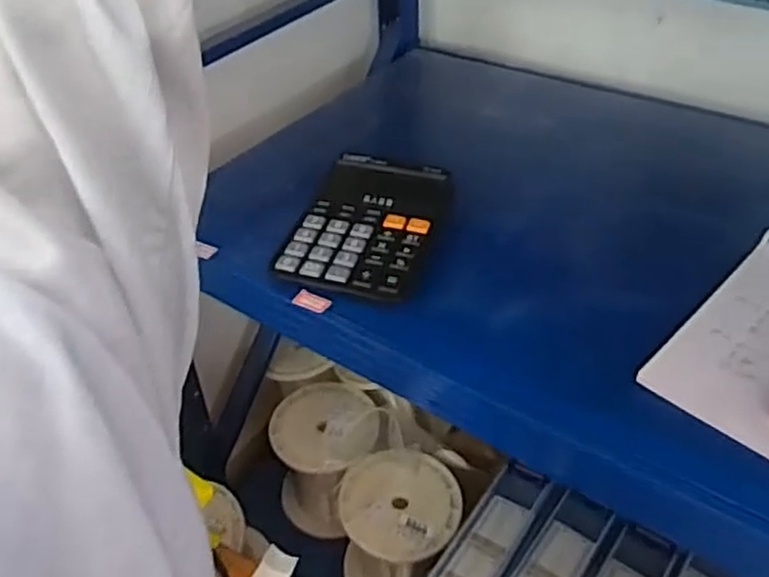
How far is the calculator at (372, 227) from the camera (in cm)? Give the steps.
Edges: (394, 162), (335, 292)
True span ≈ 12.1 cm
Span in the image = √((394 - 335)² + (292 - 162)²) = 143 px
Focal length ≈ 720 px
Distance = focal length · true span / span in the image = 720 · 12.1 / 143 = 60.9 cm
